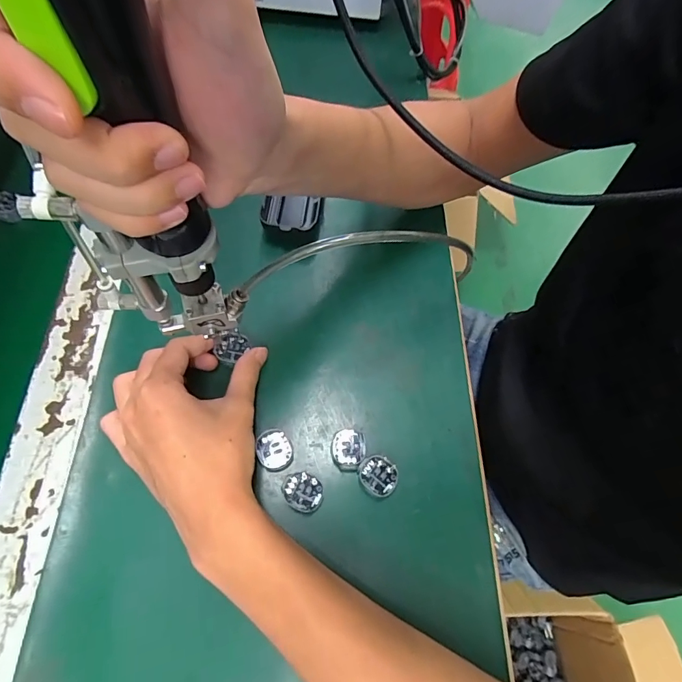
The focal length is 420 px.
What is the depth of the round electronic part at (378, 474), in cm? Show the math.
Edges: (377, 455), (378, 498)
Physical size ≈ 3.1 cm
Size in pixels = √((378 − 377)² + (498 − 455)²) = 43 px
Depth = focal length × physical size / size in pixels = 420 × 3.1 / 43 = 30.3 cm
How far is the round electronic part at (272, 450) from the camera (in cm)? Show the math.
Edges: (274, 429), (274, 472)
Physical size ≈ 3.1 cm
Size in pixels = 472 − 429 = 43 px
Depth = focal length × physical size / size in pixels = 420 × 3.1 / 43 = 30.3 cm
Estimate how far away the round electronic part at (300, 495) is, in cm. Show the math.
Edges: (302, 471), (302, 514)
Physical size ≈ 2.9 cm
Size in pixels = 514 − 471 = 43 px
Depth = focal length × physical size / size in pixels = 420 × 2.9 / 43 = 28.3 cm
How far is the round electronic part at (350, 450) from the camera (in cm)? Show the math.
Edges: (348, 429), (348, 471)
Physical size ≈ 3.1 cm
Size in pixels = 471 − 429 = 42 px
Depth = focal length × physical size / size in pixels = 420 × 3.1 / 42 = 31.0 cm
